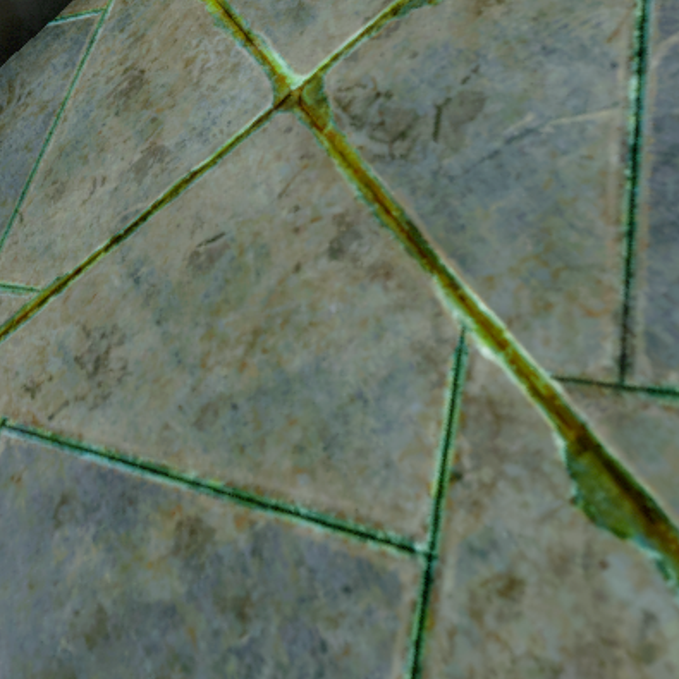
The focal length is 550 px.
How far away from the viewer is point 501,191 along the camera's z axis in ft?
2.05

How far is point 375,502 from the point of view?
1.84 feet

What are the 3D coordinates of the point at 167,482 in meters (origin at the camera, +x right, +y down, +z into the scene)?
(-0.20, 0.17, 0.65)

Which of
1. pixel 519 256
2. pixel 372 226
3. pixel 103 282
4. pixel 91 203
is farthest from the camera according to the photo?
pixel 91 203

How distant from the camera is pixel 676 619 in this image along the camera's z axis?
46cm

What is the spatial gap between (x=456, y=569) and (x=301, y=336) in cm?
29

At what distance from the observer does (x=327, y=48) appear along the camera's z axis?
80 centimetres

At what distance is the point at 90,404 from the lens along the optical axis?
730mm

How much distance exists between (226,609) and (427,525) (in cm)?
23

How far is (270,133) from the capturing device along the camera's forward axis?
0.78 metres

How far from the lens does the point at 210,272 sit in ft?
2.41

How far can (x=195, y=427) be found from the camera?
26.0 inches

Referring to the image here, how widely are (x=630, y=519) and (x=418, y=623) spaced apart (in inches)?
7.9

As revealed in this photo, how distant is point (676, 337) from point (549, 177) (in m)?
0.21

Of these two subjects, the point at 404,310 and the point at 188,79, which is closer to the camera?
the point at 404,310

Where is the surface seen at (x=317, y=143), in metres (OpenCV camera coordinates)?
(-0.03, -0.27, 0.75)

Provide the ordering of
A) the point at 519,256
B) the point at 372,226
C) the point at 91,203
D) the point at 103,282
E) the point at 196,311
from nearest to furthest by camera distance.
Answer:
the point at 519,256 < the point at 372,226 < the point at 196,311 < the point at 103,282 < the point at 91,203

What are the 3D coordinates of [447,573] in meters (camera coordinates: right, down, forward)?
(0.09, 0.21, 0.52)

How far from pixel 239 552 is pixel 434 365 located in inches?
11.2

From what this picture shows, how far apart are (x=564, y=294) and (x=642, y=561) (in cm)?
24

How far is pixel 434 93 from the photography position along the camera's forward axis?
0.70 metres

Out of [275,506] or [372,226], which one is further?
[372,226]

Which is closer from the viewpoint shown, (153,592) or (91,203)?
(153,592)
